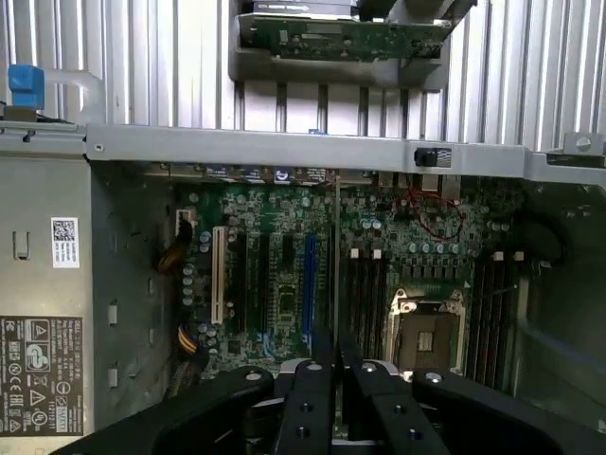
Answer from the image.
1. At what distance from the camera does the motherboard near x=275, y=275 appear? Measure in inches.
13.6 in
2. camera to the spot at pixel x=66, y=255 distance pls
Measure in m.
0.187 m
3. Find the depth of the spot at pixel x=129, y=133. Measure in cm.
18.0 cm
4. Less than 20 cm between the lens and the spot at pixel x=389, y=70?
no
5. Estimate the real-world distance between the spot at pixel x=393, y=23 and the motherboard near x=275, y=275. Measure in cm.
22.5 cm
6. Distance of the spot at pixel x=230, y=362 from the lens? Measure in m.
0.349 m
